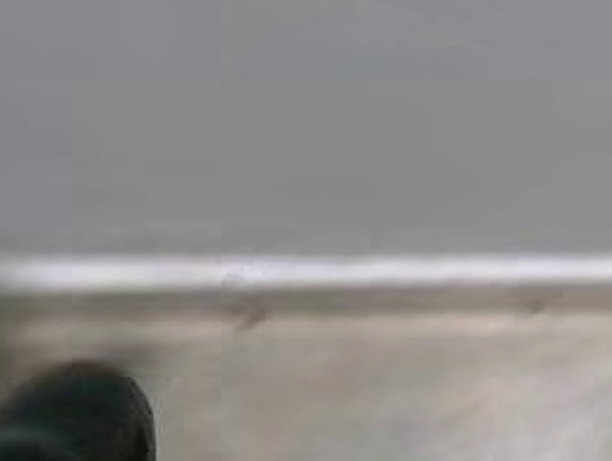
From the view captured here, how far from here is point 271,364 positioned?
2.181 feet

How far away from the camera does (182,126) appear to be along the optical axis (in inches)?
14.94

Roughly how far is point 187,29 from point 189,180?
13.8 centimetres

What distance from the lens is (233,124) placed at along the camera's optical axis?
377mm

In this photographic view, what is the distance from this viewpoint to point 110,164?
416mm

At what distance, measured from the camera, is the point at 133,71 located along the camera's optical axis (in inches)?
13.08

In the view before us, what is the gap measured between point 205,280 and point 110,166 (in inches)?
7.40

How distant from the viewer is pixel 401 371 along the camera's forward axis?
665 millimetres

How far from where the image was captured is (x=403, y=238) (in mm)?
539

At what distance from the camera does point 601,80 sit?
1.114ft

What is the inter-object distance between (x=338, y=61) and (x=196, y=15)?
0.054m

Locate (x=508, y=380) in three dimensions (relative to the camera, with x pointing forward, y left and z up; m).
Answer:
(0.664, -0.145, -0.107)

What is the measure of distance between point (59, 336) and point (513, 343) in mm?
318

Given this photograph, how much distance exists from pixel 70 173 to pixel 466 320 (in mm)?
339

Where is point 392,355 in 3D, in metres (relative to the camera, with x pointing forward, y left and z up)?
(0.667, -0.062, -0.089)

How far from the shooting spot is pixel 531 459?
0.652 m

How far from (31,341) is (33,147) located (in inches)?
11.81

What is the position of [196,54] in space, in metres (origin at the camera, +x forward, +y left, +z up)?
(0.321, 0.035, 0.056)
